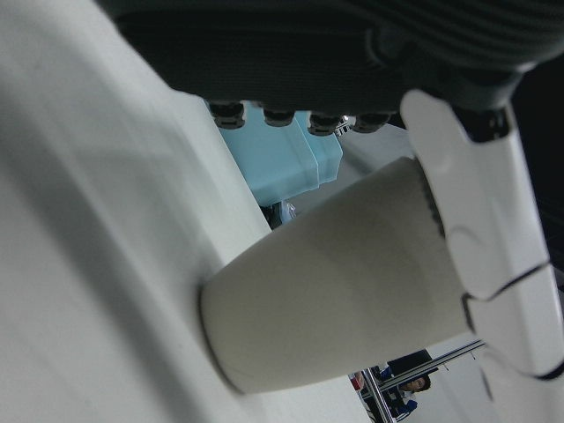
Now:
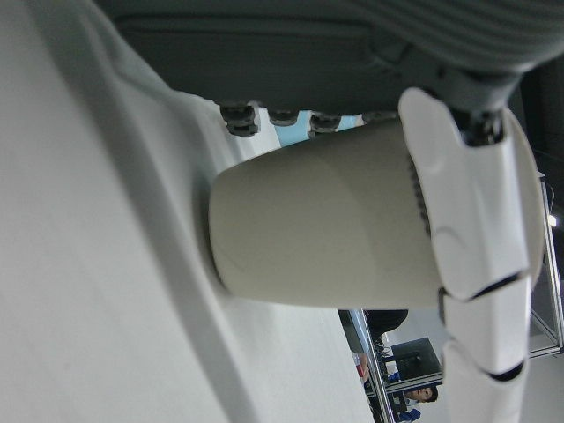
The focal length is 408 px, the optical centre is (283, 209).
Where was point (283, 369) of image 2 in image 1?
out of view
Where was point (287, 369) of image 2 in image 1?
out of view
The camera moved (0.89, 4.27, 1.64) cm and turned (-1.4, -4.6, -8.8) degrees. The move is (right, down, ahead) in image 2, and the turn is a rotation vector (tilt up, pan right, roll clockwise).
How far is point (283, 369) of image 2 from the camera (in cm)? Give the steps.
In image 1: out of view, so can't triangulate
Depth by eye ≈ 20.8 cm
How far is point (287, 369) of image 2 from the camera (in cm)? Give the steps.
In image 1: out of view, so can't triangulate
Depth by eye ≈ 21.7 cm
